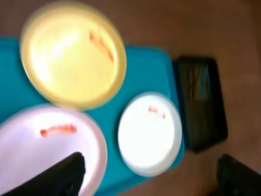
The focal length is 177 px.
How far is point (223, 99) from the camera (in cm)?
63.8
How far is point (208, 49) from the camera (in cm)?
60.8
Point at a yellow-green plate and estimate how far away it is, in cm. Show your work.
Position in the image: (73, 54)
Edge pixels: (20, 55), (125, 55)
Apparent size = 125 - 20 = 105 px
Physical size ≈ 18.1 cm
Depth = focal length * physical size / apparent size = 177 * 18.1 / 105 = 30.5 cm
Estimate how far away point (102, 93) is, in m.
0.355
